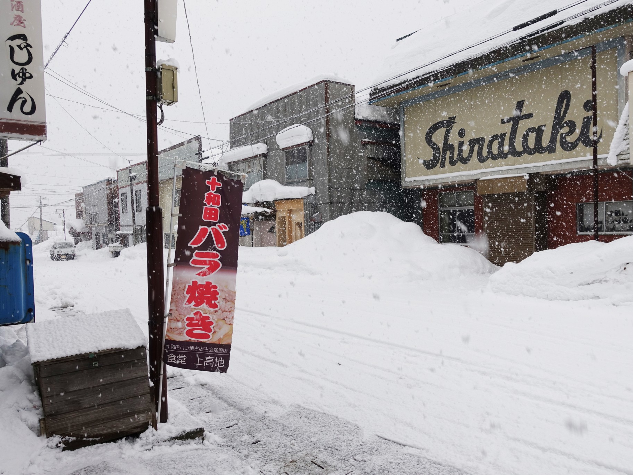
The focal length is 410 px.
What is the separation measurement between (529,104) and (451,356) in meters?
12.0

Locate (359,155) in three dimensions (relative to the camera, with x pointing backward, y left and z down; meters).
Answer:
(-21.66, -2.28, -4.37)

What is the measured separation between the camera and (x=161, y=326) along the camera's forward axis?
4.15 meters

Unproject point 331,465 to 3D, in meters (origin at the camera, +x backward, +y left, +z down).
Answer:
(-3.59, -0.13, 2.01)

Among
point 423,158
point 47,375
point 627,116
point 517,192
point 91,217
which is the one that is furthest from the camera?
point 91,217

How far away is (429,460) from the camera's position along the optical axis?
11.8 ft

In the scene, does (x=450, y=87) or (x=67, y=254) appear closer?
(x=450, y=87)

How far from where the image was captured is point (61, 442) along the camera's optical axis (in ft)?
11.9

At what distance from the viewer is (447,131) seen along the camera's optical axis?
1693cm

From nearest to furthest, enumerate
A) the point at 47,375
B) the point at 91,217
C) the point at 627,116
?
the point at 47,375 < the point at 627,116 < the point at 91,217

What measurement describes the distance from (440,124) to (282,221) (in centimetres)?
1086

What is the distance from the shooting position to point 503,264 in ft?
52.1

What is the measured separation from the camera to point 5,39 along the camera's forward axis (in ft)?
20.7

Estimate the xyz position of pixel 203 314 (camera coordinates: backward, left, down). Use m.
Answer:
(-4.20, 1.15, 0.79)

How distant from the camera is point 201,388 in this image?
5.40 m

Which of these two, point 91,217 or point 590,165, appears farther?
point 91,217

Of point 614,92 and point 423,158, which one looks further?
point 423,158

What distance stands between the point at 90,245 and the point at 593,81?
58.8 m

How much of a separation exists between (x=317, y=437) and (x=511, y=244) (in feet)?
44.7

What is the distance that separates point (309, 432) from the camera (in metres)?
4.17

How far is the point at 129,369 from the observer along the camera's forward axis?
12.8ft

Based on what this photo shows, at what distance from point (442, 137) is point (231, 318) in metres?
15.2

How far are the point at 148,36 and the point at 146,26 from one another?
116mm
